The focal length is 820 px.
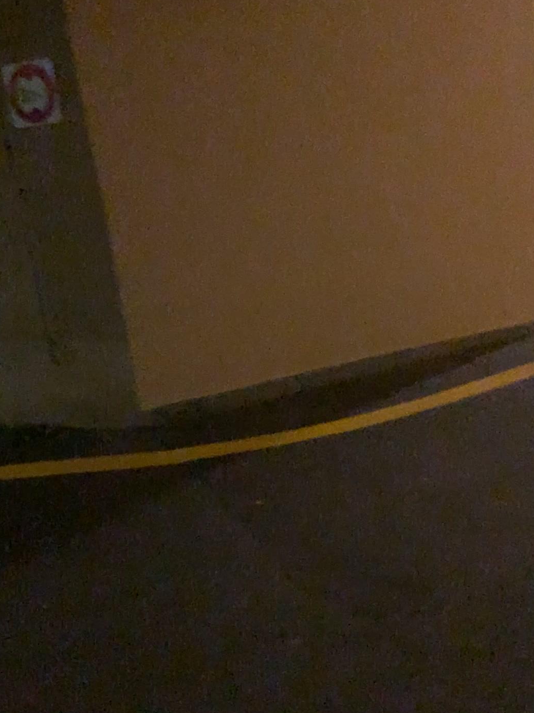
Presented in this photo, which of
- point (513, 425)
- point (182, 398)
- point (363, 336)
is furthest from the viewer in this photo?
point (363, 336)

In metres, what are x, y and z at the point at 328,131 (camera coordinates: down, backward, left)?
(-1.22, -4.38, -0.33)

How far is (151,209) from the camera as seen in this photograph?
411cm

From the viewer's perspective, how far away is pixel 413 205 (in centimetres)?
468

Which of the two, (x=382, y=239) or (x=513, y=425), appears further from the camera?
(x=382, y=239)

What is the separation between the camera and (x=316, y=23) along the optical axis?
13.9ft

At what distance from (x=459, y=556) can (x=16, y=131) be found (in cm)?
284

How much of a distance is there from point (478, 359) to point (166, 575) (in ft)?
7.92

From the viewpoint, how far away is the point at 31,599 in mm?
2895

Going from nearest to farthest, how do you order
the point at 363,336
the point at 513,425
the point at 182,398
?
the point at 513,425 < the point at 182,398 < the point at 363,336

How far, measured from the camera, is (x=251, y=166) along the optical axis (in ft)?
14.0

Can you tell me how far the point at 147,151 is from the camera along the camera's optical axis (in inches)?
159

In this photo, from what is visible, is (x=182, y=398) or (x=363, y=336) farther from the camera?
(x=363, y=336)

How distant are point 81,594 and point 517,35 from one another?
156 inches

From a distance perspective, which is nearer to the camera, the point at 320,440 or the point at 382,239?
the point at 320,440

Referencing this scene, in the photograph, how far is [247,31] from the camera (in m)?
4.10

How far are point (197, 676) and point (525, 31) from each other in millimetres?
4143

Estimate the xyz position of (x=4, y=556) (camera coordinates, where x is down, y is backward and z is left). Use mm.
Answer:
(768, -3224, 1010)

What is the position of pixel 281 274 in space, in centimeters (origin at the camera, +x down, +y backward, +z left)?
(-45, -447, -8)

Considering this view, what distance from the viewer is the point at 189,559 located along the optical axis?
297cm

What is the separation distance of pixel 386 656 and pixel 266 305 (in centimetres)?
247

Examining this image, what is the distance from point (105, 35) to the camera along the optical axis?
3836 millimetres

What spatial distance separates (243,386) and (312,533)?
1584 millimetres
